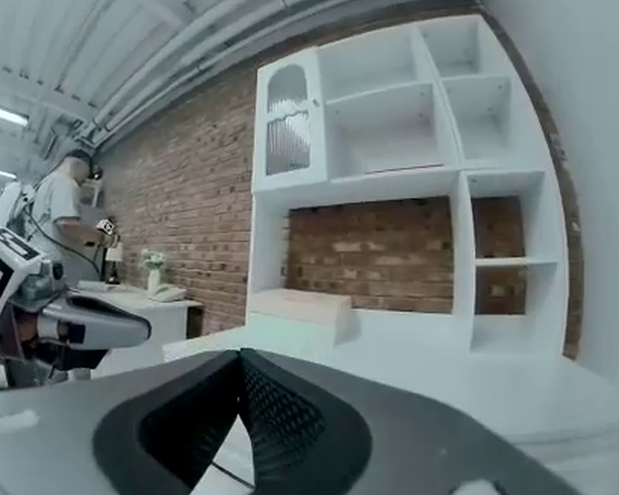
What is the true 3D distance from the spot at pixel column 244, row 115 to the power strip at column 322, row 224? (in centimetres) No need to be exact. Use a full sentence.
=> This image doesn't seem to have a power strip in it.
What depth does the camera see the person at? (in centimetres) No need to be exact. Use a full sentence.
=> Along the camera's viewing axis, the person is 81 cm out.
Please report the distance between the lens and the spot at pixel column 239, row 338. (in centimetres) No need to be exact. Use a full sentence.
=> The camera is separated from the spot at pixel column 239, row 338 by 68 cm.
